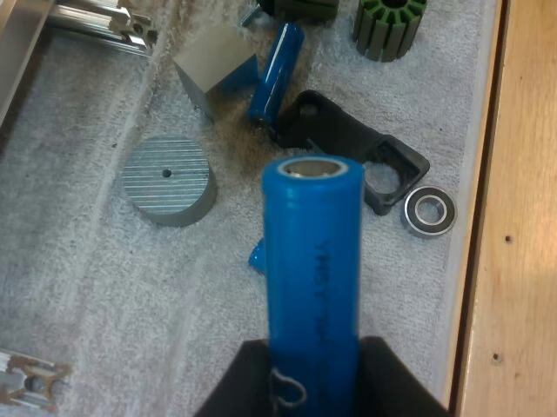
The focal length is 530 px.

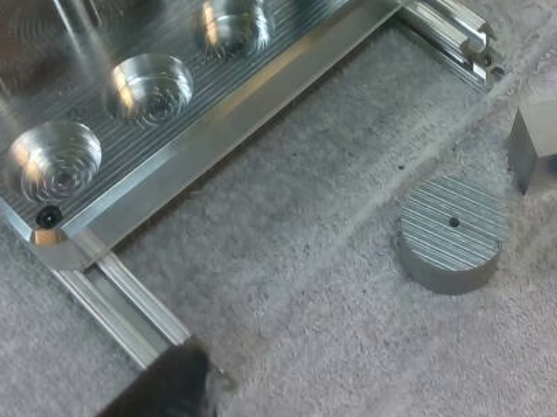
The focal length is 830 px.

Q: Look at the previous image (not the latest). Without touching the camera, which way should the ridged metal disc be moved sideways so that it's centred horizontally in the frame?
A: right
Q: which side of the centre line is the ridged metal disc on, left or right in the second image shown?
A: right
